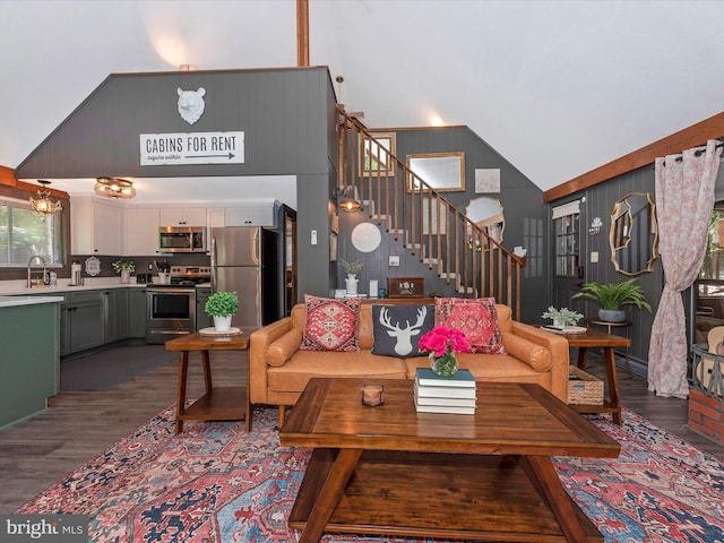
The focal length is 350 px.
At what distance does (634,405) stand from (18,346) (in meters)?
5.03

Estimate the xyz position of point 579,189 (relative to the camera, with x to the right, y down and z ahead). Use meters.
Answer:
(3.13, -1.18, 5.07)

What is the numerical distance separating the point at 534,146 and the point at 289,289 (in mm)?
4707

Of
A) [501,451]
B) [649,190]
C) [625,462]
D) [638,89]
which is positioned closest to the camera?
[501,451]

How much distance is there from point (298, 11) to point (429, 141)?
10.3ft

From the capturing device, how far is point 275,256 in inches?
241

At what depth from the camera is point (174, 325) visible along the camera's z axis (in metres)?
5.46

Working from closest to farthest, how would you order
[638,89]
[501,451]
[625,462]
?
[501,451] < [625,462] < [638,89]

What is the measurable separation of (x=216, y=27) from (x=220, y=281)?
130 inches

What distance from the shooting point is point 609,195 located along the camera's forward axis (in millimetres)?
4566

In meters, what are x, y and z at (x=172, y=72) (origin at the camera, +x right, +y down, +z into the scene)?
(-2.10, -2.20, 3.91)

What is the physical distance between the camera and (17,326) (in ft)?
8.80

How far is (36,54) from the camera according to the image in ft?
11.2

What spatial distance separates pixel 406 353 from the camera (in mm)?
2746

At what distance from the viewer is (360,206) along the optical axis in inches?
198

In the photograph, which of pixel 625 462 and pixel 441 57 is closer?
pixel 625 462

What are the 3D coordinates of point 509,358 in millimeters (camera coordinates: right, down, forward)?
(1149, 674, 2744)

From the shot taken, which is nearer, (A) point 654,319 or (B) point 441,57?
(A) point 654,319

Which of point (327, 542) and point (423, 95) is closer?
point (327, 542)

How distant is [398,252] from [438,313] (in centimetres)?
279

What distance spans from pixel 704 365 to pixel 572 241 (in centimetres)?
313

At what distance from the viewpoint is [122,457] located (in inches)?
86.5

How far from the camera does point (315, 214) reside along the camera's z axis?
3.89m
